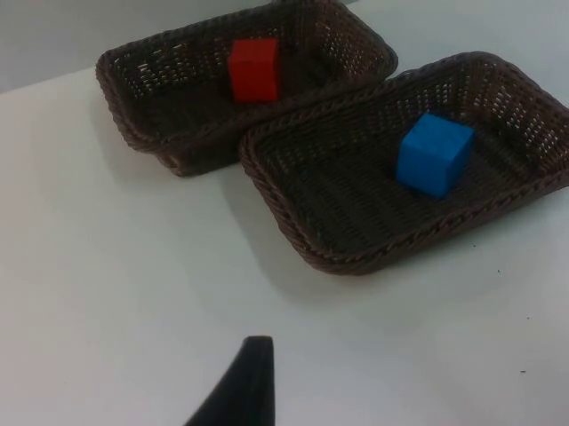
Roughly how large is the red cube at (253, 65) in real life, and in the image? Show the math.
Physical span: about 6.4 cm
Edges: (252, 40), (255, 101)
Span in the image = sqrt((255 - 252)^2 + (101 - 40)^2) = 61 px
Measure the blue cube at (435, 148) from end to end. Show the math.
Physical span: about 6.7 cm
Edges: (420, 190), (446, 120)
Span in the image = sqrt((446 - 420)^2 + (190 - 120)^2) = 75 px
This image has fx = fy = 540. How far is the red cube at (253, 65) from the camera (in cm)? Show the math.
Distance = focal length * physical span / span in the image = 540 * 6.4 / 61 = 56.7 cm
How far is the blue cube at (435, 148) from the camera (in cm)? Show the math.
Distance = focal length * physical span / span in the image = 540 * 6.7 / 75 = 48.2 cm
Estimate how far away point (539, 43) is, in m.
0.681
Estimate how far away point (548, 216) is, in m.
0.503
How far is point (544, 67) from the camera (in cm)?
64.8
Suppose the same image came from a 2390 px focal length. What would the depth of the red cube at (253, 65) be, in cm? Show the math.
Distance = focal length * physical span / span in the image = 2390 * 6.4 / 61 = 250.8 cm
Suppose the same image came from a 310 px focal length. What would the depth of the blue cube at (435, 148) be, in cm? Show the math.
Distance = focal length * physical span / span in the image = 310 * 6.7 / 75 = 27.7 cm
